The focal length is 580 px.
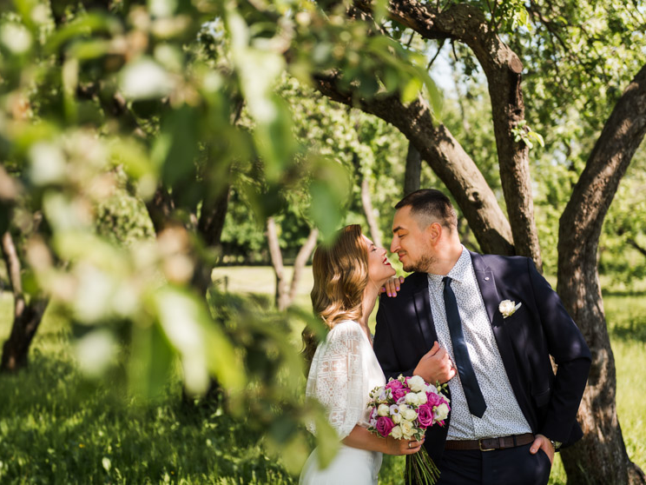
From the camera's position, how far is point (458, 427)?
2.98 meters

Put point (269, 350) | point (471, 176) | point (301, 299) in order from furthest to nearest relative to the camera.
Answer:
point (301, 299), point (471, 176), point (269, 350)

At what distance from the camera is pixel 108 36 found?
0.81 m

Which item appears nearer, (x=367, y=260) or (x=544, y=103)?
(x=367, y=260)

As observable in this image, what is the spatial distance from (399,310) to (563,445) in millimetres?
1124

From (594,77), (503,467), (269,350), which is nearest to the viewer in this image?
(269,350)

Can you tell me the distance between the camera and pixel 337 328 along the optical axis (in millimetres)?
2985

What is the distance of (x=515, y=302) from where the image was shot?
3061 millimetres

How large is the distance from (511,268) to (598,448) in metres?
1.96

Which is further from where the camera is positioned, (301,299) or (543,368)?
(301,299)

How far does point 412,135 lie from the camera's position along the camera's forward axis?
4.04 metres

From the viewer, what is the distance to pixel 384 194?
75.0 feet

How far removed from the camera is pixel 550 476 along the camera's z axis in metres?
5.00

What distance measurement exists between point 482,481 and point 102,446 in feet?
13.4

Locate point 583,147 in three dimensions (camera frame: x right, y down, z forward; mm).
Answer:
(7905, -2890, 17642)

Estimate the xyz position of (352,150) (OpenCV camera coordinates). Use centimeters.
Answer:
(58, -177, 1119)

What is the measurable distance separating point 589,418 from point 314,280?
7.93 ft

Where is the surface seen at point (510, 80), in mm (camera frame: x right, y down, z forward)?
(1263, -1094, 3916)

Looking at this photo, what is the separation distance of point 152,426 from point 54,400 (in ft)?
6.55

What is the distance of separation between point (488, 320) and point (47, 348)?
435 inches

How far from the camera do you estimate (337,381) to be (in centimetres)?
280

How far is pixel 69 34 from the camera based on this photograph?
0.68m

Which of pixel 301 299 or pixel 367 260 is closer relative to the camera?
pixel 367 260
